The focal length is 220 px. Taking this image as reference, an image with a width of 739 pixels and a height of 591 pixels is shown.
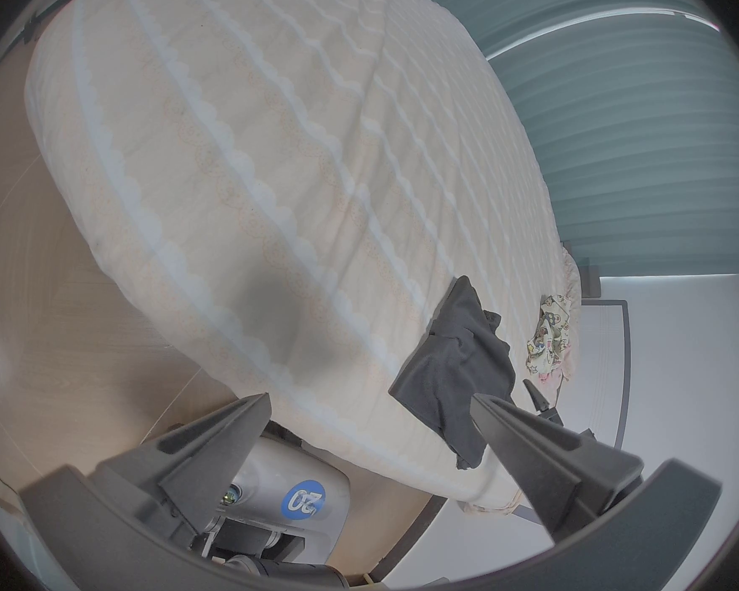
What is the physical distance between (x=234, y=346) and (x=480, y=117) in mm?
657

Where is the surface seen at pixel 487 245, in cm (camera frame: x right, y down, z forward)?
(21.3, -8.9, 35.8)

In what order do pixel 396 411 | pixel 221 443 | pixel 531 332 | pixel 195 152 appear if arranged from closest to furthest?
pixel 221 443 → pixel 195 152 → pixel 396 411 → pixel 531 332

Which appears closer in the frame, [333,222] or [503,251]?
[333,222]

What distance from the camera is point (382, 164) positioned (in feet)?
0.687

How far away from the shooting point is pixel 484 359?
0.936 feet

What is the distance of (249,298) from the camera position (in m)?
0.138

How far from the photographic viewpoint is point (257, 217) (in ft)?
0.456

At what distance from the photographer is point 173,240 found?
0.108 meters

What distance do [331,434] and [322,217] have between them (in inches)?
7.62

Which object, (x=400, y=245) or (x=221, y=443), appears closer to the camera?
(x=221, y=443)

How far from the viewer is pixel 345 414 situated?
0.182 m

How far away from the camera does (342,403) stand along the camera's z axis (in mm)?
179

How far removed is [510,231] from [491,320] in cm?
27.1

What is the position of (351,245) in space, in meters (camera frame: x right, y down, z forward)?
(-0.016, -0.043, 0.186)

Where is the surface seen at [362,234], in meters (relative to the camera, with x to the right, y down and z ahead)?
(-0.007, -0.056, 0.193)

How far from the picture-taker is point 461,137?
1.078 feet

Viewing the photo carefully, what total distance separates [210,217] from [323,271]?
9.2cm

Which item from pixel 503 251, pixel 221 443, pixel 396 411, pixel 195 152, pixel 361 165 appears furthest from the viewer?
pixel 503 251

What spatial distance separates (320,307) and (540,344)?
641 mm

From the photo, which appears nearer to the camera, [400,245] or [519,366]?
[400,245]

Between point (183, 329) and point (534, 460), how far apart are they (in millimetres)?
192

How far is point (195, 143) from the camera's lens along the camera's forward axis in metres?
0.107
